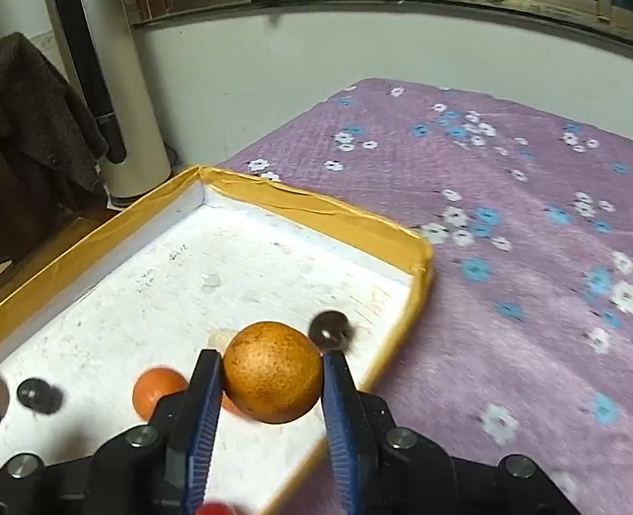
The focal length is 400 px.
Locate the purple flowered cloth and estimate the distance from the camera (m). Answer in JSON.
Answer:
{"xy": [502, 171], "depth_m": 0.372}

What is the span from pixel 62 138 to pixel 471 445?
0.980 m

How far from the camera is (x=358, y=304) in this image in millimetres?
263

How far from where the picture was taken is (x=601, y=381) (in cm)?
19.7

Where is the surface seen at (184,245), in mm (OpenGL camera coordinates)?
(-106, 10, -313)

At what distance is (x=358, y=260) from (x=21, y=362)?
0.844 feet

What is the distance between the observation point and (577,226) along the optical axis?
274 mm

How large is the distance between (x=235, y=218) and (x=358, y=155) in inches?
6.72

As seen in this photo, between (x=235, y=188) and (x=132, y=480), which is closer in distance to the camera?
(x=132, y=480)

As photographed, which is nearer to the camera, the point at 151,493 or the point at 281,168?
the point at 151,493

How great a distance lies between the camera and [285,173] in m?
0.400

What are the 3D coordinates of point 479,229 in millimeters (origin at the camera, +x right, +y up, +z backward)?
(137, 23, -317)

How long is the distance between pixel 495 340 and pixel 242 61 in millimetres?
1537

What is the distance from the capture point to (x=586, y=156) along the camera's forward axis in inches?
16.17

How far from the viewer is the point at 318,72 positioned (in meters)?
1.336

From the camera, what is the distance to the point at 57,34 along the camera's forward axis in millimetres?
1252

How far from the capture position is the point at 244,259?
0.300 metres

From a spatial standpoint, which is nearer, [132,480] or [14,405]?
[132,480]
